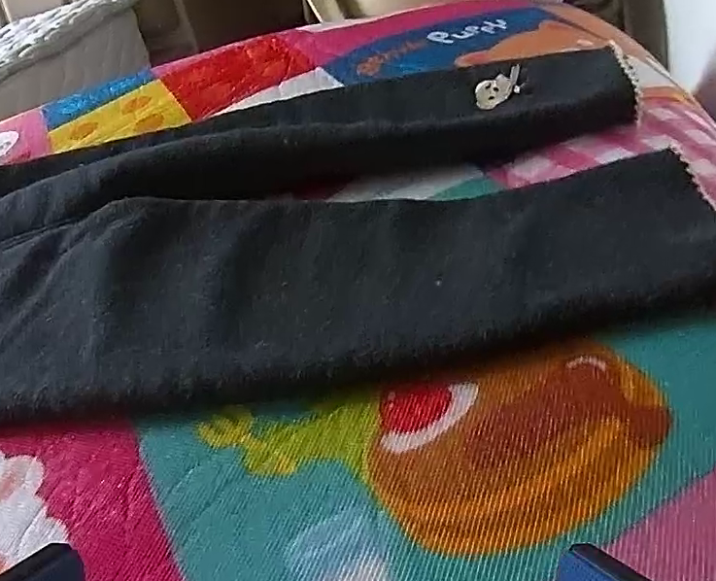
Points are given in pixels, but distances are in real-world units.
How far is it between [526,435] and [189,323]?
0.14 m

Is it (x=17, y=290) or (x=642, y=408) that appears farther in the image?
(x=17, y=290)

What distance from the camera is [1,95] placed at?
96.0 centimetres

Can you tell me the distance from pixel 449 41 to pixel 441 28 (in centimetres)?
2.6

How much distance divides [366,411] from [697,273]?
0.384 ft

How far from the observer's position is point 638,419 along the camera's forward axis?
19.4 cm

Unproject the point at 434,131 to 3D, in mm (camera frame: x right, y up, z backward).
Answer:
(37, 76, -342)

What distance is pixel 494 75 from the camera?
390mm

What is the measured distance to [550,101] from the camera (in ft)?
1.12

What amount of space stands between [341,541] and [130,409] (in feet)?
0.33

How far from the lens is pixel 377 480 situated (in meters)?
0.20

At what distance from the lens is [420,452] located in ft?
0.68

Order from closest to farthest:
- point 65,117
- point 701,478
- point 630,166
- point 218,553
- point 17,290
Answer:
point 701,478, point 218,553, point 630,166, point 17,290, point 65,117

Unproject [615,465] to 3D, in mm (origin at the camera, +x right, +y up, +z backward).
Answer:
(70, -45, -183)

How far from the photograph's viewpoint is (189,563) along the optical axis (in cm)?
19.3

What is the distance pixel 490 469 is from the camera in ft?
0.64

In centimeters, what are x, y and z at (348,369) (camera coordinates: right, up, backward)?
(-0.3, -2.6, -23.6)

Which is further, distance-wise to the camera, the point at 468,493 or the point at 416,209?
the point at 416,209

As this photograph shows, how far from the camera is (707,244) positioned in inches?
8.99

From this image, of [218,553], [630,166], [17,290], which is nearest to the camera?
[218,553]

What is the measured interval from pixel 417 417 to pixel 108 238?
0.18 m

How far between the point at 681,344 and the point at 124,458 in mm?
188
